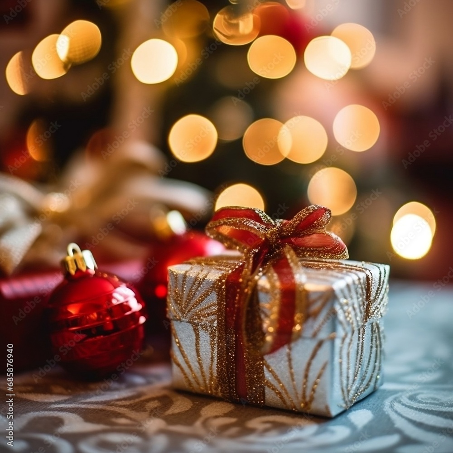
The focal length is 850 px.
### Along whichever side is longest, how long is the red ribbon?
roughly 11.8 cm

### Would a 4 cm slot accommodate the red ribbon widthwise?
no

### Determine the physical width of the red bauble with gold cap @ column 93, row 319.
roughly 5.8 cm

